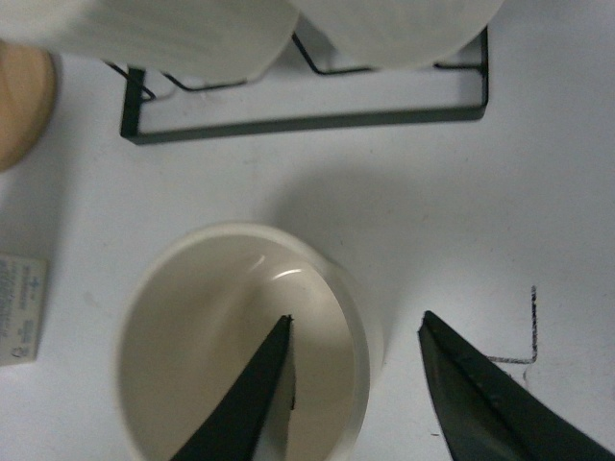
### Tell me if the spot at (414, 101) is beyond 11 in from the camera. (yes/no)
no

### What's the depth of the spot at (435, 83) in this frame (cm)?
20.5 cm

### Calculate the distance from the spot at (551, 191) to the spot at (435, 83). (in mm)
81 mm

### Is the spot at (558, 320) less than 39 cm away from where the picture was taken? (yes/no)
yes

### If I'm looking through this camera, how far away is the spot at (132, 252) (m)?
0.248 m

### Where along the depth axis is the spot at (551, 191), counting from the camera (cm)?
18.3 cm

